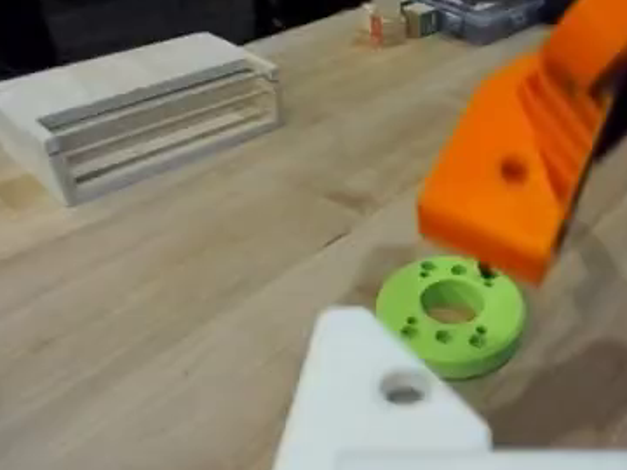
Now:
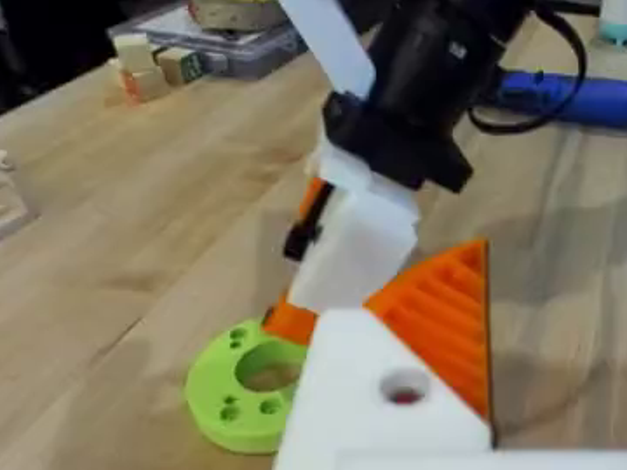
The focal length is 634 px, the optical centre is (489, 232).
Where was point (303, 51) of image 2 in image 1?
[530, 25]
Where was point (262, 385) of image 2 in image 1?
[440, 316]
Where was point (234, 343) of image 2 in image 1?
[423, 273]
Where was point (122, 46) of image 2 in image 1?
out of view
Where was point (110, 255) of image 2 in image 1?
[334, 171]
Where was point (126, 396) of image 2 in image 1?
[326, 292]
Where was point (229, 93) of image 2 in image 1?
[456, 52]
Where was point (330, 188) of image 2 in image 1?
hidden
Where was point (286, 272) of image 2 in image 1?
hidden
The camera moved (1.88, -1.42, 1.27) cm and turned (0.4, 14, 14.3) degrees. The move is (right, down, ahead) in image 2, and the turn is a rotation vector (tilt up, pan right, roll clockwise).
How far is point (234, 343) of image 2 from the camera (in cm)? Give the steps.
Same point in image 1: (423, 273)
Lens distortion: small
Corrected for the turn = (423, 273) rotated by (-0.4, -14, -14.3) degrees = (274, 316)
Parallax in x = 274 - 234 = 40 px
Pixels from centre = 274 - 489 = -215 px
Depth = (focal length * move right - pixels from centre * move ahead) / parallax = (634 * 1.88 - (-215) * 1.27) / 40 = (1191.92 - (-273.05)) / 40 = 1464.97 / 40 = 36.6 cm
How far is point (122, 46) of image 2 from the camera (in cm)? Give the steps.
Same point in image 1: out of view, so can't triangulate
Estimated depth ≈ 62.5 cm
